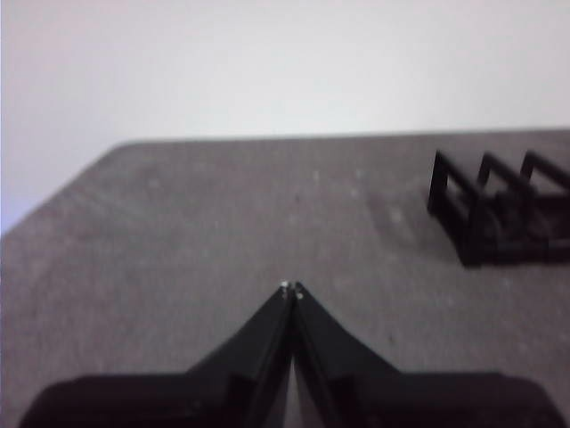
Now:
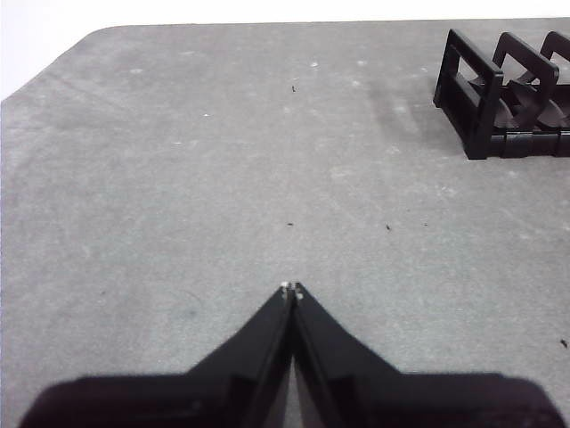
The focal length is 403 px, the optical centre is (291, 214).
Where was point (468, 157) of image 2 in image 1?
[463, 265]
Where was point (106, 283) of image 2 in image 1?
hidden
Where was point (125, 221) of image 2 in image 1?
[136, 333]
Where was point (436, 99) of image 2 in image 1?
[429, 211]
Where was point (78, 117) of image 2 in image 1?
[99, 228]
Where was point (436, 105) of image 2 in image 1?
[430, 215]
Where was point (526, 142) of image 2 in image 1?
[517, 252]
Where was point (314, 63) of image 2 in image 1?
[316, 174]
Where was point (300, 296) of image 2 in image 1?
on the gripper
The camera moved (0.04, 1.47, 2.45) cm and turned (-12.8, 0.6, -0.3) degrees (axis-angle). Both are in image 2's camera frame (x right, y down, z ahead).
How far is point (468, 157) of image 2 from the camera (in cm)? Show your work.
Same point in image 1: (463, 265)
Lens distortion: small
With the camera's turn undone = (463, 265) rotated by (12.8, -0.6, 0.3) degrees = (457, 175)
Disparity in y = 175 - 157 = 18 px
Pixels from centre = 175 - 214 = -39 px
Depth = (focal length * move down - pixels from centre * move ahead) / disparity = (403 * 1.47 - (-39) * 2.45) / 18 = (592.41 - (-95.55)) / 18 = 687.96 / 18 = 38.2 cm
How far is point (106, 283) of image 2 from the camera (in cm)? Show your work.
Same point in image 1: hidden, so can't triangulate
Estimated depth ~ 26.5 cm
